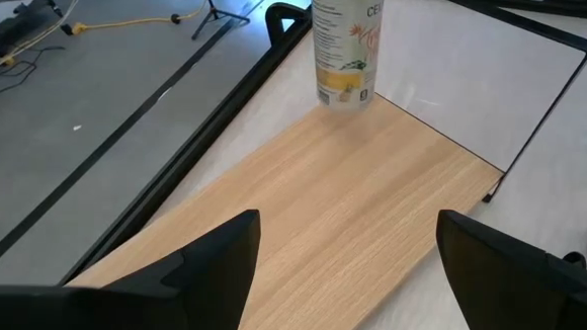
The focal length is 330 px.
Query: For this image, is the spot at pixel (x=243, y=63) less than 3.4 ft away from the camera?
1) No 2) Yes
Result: 1
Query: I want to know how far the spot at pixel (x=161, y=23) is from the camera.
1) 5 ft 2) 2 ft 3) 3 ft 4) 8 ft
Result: 4
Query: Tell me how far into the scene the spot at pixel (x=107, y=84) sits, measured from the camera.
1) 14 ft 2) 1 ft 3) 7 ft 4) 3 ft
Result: 3
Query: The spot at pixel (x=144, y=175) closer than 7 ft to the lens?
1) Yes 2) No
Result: 1
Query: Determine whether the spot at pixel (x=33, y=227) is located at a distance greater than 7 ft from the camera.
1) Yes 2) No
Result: 2
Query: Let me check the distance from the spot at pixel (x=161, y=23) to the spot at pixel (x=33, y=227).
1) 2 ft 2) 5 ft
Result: 2
